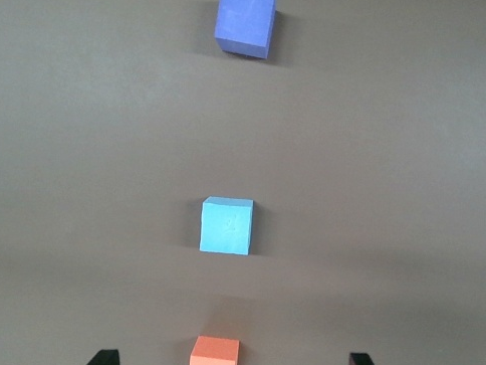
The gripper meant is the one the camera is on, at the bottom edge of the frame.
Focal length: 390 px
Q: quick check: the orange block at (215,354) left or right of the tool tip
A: left
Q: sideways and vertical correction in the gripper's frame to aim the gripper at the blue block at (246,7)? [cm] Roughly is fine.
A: left by 1 centimeter; up by 26 centimeters
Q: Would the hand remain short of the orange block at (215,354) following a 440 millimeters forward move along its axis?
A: nope
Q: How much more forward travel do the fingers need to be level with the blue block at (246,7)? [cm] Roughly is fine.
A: ~30 centimeters
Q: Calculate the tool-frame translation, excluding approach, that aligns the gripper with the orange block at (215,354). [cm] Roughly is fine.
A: left by 5 centimeters; down by 16 centimeters
